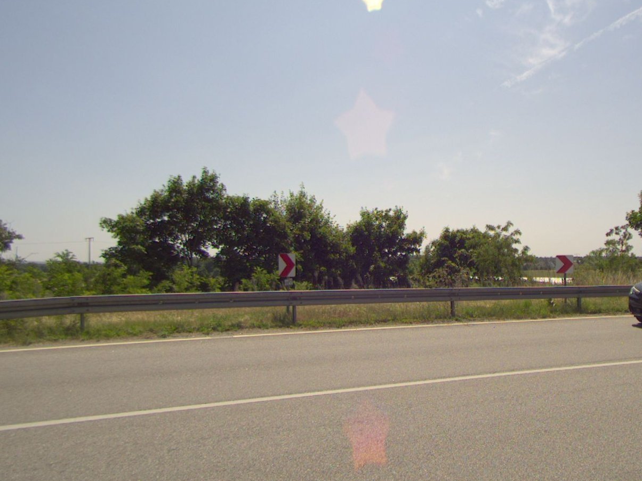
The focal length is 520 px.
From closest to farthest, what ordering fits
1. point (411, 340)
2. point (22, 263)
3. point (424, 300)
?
1. point (411, 340)
2. point (424, 300)
3. point (22, 263)

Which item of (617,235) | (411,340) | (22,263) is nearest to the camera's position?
(411,340)

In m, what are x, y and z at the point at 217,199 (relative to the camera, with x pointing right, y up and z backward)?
(-5.45, 2.09, -29.18)

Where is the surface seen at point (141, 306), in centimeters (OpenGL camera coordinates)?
(-333, -120, -1033)

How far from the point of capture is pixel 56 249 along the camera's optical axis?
78.7ft

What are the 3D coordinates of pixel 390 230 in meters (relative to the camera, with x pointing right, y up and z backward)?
(4.46, 0.59, -33.08)

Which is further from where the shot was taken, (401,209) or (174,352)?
(401,209)

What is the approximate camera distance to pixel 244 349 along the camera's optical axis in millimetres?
8363

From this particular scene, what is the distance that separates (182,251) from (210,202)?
113 inches

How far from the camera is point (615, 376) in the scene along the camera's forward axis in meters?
6.37

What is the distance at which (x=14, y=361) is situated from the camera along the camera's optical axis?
7.30m

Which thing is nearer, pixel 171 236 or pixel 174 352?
pixel 174 352

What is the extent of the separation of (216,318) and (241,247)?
18250 millimetres

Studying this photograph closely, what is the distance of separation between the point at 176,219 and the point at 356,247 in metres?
10.7

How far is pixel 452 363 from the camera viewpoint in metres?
7.25

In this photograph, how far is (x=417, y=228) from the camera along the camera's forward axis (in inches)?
1354

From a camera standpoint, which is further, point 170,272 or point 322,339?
point 170,272

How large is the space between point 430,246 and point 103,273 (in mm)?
22835

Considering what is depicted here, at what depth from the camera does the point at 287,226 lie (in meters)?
30.4

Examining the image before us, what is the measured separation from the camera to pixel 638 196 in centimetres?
2659

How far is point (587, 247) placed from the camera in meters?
37.7

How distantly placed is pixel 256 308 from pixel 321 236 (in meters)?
18.0

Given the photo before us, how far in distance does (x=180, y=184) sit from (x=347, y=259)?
10047 mm
